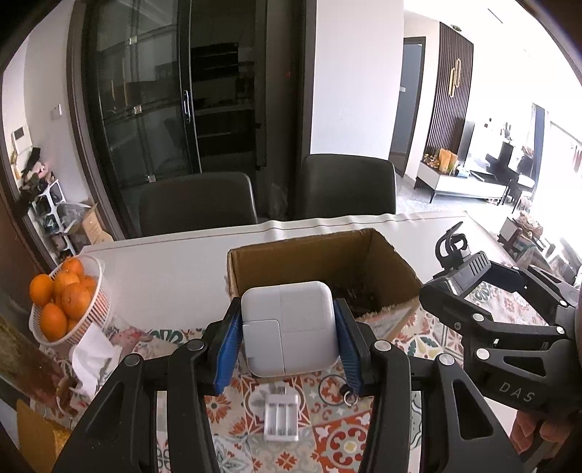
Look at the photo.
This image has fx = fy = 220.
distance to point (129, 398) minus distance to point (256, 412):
-22.0cm
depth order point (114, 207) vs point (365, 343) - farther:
point (114, 207)
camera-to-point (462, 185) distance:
213.7cm
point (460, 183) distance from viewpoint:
211.6cm
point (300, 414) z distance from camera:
26.2cm
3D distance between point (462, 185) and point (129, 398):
320.3cm
